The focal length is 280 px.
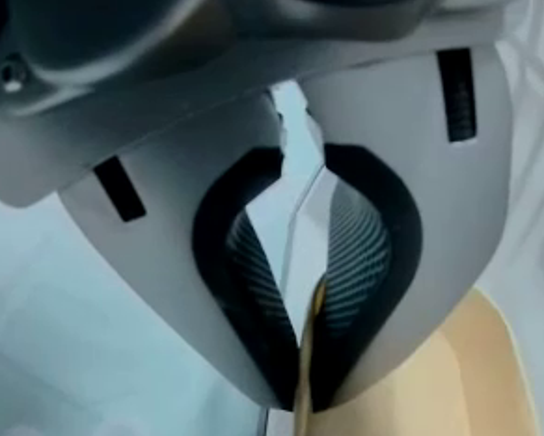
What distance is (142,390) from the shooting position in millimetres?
150

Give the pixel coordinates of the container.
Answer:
[464, 392]

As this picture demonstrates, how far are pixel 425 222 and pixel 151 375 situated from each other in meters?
0.180

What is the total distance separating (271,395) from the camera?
0.085 meters

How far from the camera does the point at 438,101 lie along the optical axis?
0.059 meters

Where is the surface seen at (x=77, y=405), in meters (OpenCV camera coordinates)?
(-0.128, 0.107, 0.133)

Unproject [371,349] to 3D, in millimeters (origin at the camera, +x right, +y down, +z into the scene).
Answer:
(35, 45, 86)

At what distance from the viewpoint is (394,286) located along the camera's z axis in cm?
7.8

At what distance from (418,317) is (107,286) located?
0.205 metres

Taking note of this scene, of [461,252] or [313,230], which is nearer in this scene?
[461,252]

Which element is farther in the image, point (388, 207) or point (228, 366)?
point (228, 366)

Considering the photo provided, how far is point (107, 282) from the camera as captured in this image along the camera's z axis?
19.4cm

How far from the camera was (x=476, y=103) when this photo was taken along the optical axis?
0.058 metres

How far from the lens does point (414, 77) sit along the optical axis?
0.187ft

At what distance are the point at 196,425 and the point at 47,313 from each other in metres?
0.131

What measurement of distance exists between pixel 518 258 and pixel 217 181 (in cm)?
26.6

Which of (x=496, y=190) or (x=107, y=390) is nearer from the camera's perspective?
(x=496, y=190)

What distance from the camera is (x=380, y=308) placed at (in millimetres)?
81
